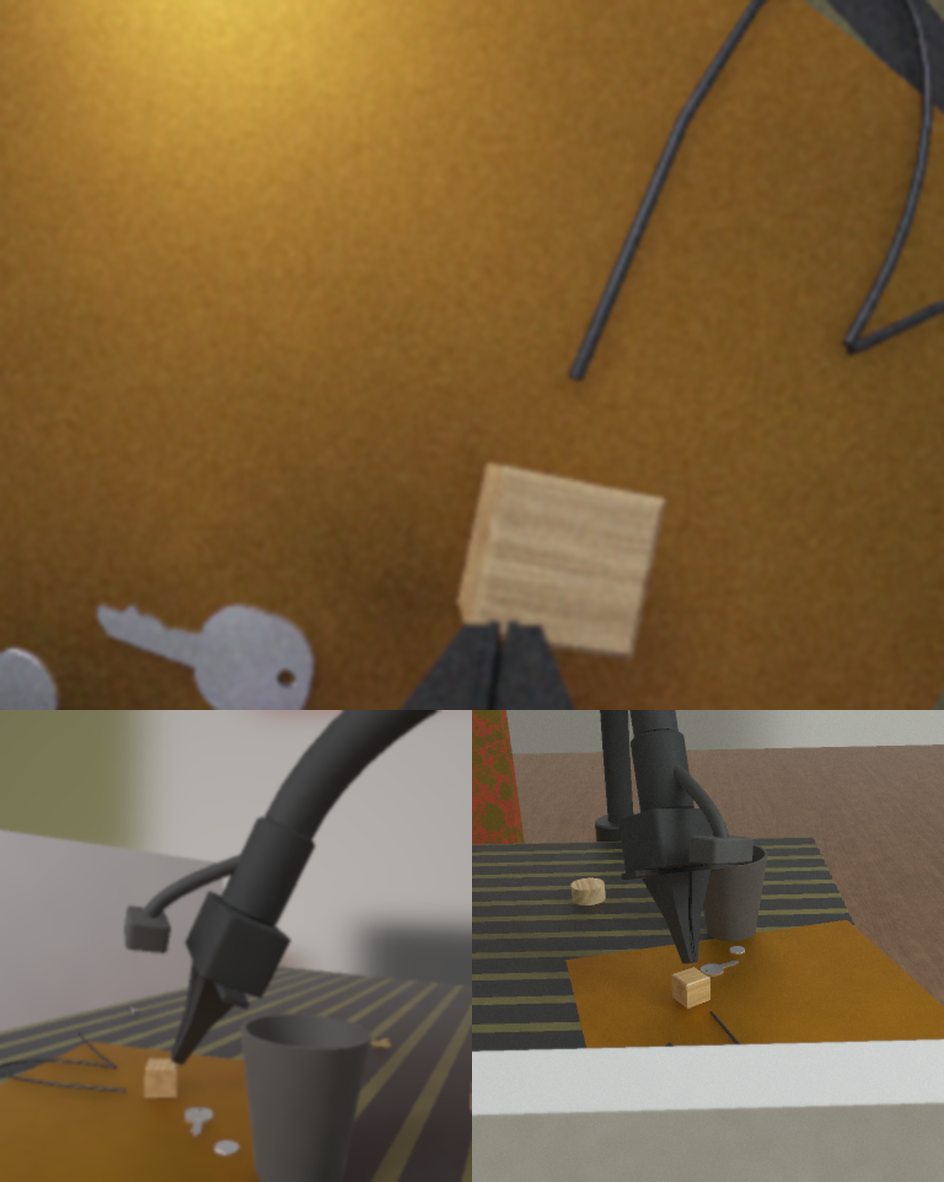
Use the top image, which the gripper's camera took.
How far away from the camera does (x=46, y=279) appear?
0.458 ft

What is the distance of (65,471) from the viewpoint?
13.5 centimetres

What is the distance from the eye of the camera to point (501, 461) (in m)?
0.143

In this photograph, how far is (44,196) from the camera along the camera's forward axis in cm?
14.2

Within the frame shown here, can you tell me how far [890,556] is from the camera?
14.7cm

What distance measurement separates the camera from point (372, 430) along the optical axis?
142 millimetres

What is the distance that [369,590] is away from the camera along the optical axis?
138 mm

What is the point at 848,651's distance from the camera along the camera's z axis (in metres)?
0.143
